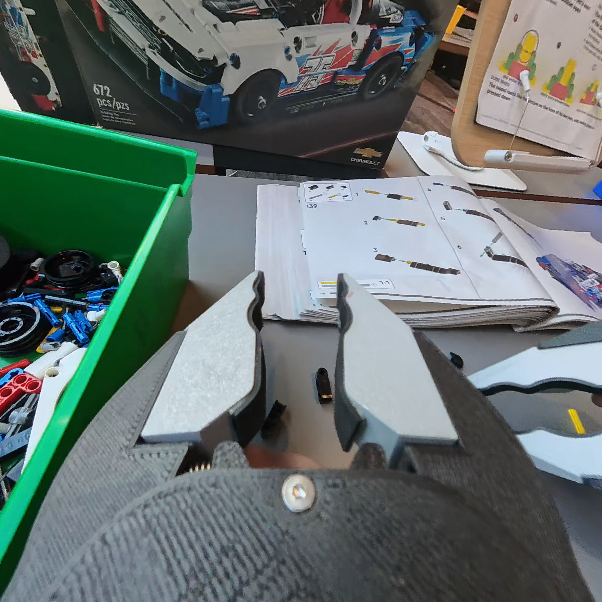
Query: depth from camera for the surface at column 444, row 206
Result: 30.8 centimeters from the camera.
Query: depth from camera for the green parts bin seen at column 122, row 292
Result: 9.7 centimeters from the camera.
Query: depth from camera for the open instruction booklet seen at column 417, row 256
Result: 26.6 centimeters from the camera.
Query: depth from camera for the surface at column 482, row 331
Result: 26.6 centimeters from the camera.
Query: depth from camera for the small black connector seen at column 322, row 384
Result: 19.2 centimeters from the camera.
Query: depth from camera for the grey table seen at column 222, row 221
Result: 28.3 centimeters from the camera.
